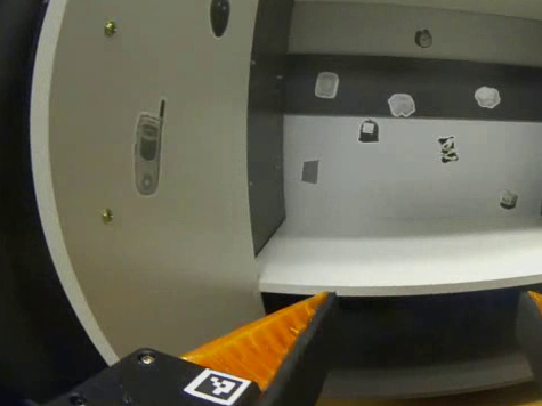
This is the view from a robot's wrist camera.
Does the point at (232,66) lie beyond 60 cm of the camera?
No.
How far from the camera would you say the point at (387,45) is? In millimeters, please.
554 mm.
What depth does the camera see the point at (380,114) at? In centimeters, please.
59.2 cm.
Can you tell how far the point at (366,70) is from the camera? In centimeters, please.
57.7 cm.
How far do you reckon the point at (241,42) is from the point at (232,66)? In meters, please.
0.036 m.
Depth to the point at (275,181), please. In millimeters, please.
597 mm.
